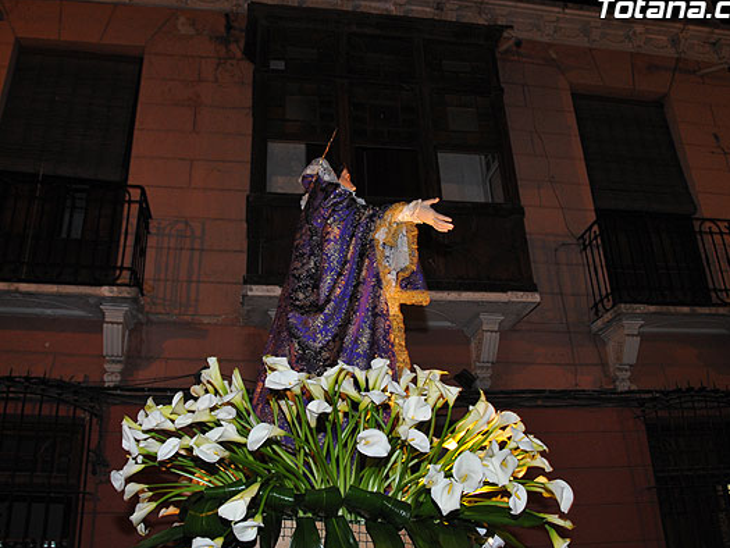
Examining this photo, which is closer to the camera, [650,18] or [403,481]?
[403,481]

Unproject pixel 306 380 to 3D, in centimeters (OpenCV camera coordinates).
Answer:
(-15, 27, 175)

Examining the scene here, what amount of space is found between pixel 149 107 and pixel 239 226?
1.60 meters

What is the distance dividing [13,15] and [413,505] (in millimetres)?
7377

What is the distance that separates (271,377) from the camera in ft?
5.56

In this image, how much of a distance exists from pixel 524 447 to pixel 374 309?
1.30m

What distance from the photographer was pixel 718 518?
20.2 feet

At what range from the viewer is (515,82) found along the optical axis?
7.81 metres

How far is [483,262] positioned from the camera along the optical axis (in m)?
6.20

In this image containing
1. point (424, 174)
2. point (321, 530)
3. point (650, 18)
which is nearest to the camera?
point (321, 530)

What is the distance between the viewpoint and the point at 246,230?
6.38 metres

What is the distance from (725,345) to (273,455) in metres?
6.23

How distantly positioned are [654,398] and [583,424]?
639 millimetres

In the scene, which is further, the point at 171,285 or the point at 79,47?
the point at 79,47

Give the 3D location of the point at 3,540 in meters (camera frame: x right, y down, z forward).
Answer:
(-2.63, 1.94, 5.07)

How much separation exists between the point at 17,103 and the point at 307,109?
2910mm

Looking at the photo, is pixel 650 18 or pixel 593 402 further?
pixel 650 18

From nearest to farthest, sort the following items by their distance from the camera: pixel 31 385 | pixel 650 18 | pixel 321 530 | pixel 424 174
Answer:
pixel 321 530, pixel 31 385, pixel 424 174, pixel 650 18

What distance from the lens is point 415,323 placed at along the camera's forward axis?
628 cm

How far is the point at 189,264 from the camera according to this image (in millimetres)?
6286

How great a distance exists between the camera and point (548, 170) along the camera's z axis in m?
7.38

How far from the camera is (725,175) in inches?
306

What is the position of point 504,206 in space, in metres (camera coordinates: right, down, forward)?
(1.27, -0.61, 6.43)
